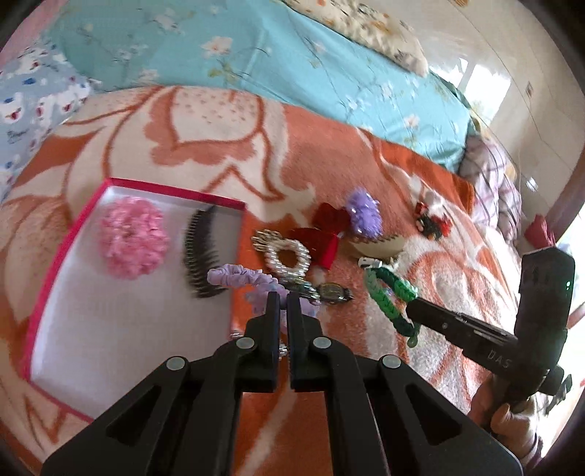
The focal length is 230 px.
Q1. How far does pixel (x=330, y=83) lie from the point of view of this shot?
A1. Somewhere near 45.2 cm.

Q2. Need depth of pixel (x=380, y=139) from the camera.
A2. Somewhere near 53.5 cm.

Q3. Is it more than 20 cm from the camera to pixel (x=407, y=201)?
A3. Yes.

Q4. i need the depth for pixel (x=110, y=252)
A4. Roughly 19.1 cm from the viewpoint.

